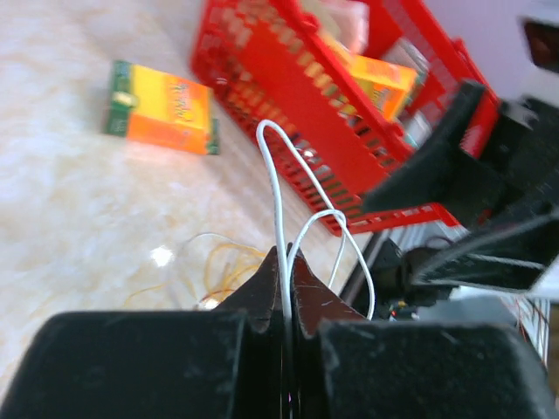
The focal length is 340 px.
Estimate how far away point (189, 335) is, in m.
0.033
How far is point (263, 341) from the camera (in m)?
0.044
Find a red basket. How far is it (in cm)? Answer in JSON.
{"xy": [268, 67], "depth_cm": 43.9}
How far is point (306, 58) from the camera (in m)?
0.393
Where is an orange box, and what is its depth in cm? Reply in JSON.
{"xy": [160, 108], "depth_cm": 42.3}
